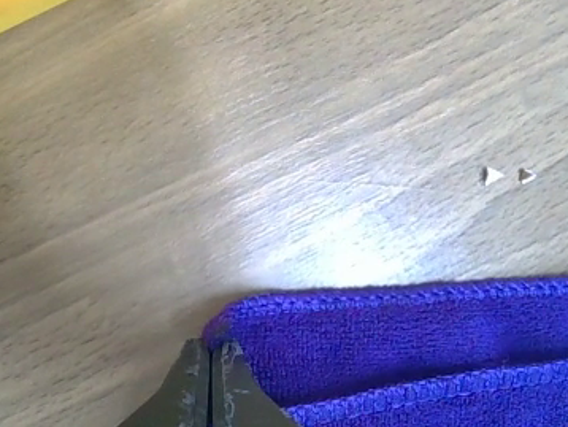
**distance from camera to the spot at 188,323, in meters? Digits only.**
0.152

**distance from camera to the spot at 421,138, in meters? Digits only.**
0.168

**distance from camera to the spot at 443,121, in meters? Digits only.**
0.170

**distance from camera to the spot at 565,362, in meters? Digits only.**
0.175

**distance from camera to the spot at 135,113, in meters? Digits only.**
0.148

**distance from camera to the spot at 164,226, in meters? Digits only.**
0.150

